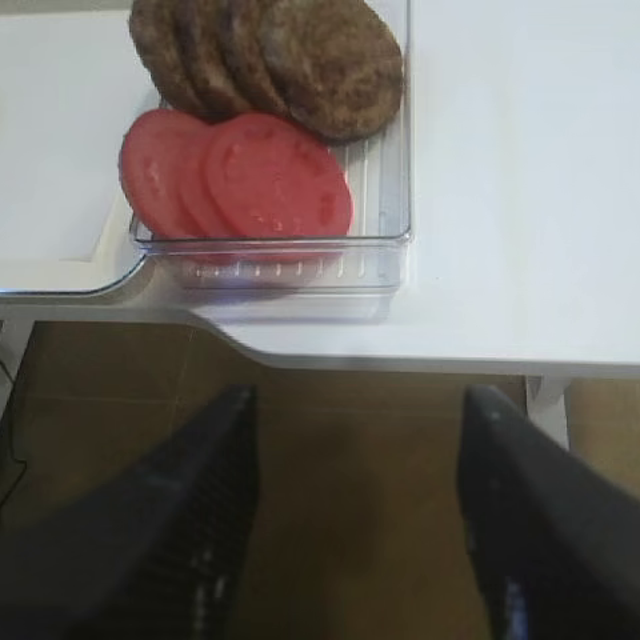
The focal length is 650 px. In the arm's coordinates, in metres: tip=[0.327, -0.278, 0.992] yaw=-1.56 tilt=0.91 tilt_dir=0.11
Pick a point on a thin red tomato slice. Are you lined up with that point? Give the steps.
Thin red tomato slice: pixel (158, 140)
Going straight down, the gripper lands at: (407, 568)
Offset right in the picture ≈ -0.109 m
Offset up in the picture ≈ 0.184 m
Picture right, in the arm's axes = (cos(yaw), sin(yaw)) = (cos(-1.56), sin(-1.56)) = (0.011, -1.000)
Picture up, in the arm's axes = (-sin(yaw), cos(yaw)) = (1.000, 0.011)
Move = offset right × picture right + offset up × picture up = -0.109 × (0.011, -1.000) + 0.184 × (1.000, 0.011) = (0.183, 0.111) m
Target = tip + move = (0.327, -0.278) + (0.183, 0.111) = (0.510, -0.167) m
Distance to move = √(0.183² + 0.111²) = 0.214 m
Lined up (within 0.02 m)? 0.214 ≥ 0.02, so no
